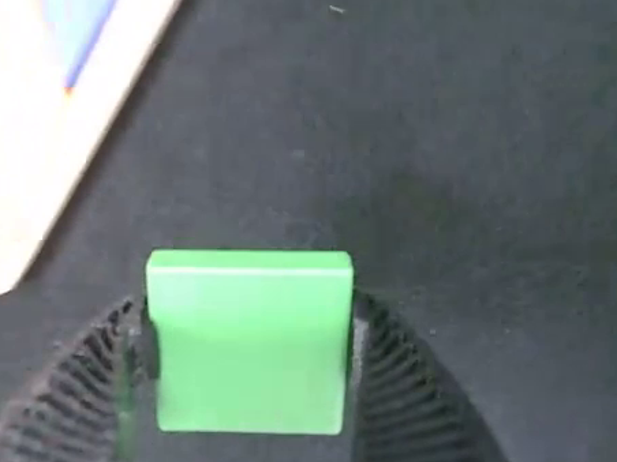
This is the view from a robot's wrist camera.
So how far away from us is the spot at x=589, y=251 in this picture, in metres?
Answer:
0.201 m
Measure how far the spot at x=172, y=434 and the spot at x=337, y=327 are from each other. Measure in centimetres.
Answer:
10.4 cm
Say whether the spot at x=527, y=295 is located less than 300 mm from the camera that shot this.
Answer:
Yes
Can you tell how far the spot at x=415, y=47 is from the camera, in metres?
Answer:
0.178 m
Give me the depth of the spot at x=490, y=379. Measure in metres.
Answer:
0.208 m
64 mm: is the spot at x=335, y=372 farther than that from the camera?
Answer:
Yes
